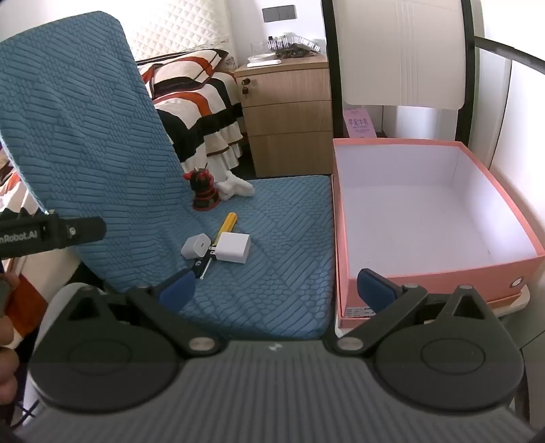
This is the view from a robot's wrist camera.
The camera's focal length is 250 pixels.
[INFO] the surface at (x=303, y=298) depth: 14 in
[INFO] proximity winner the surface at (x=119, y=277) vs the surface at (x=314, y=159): The surface at (x=119, y=277)
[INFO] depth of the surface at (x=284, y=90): 38 in
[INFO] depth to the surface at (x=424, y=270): 14 in
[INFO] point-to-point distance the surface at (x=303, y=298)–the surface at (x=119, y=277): 13 in
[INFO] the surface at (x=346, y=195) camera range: 21 in
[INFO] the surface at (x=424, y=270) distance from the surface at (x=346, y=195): 9 in
